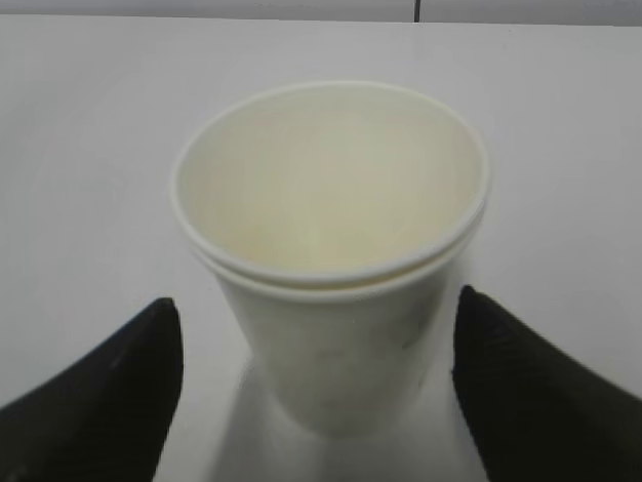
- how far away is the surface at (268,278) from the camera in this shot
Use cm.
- 9.8 centimeters
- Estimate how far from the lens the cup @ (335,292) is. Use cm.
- 9.7 centimeters
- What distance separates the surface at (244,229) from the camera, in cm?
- 13.7 centimeters
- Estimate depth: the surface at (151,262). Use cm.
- 22.1 centimeters
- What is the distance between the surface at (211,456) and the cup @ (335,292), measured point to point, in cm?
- 9.3 centimeters
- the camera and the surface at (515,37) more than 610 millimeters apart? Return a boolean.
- false
